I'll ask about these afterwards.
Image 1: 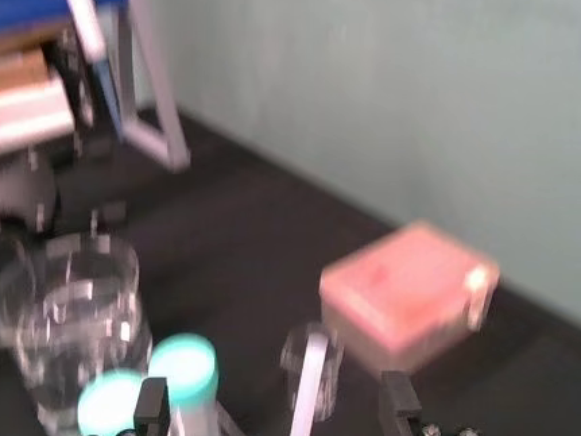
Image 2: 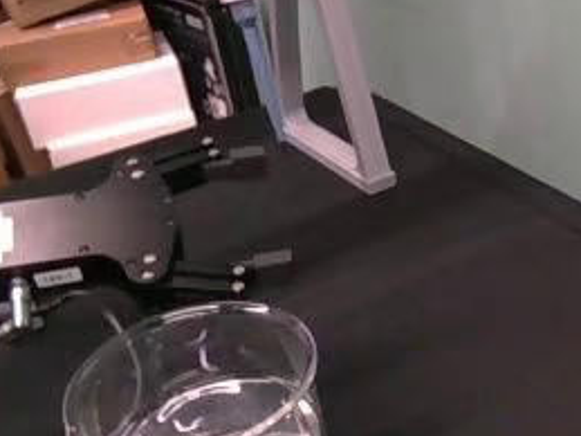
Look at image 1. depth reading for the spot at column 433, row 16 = 29.9 in.
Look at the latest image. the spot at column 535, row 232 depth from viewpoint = 24.3 in.
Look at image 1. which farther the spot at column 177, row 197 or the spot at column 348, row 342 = The spot at column 177, row 197.
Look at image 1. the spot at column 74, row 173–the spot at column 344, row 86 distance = 19.6 in.
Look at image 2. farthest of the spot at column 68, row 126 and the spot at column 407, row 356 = The spot at column 68, row 126.
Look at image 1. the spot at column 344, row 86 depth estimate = 37.7 in.
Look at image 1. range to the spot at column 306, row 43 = 38.8 in.
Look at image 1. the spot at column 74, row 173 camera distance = 27.7 in.
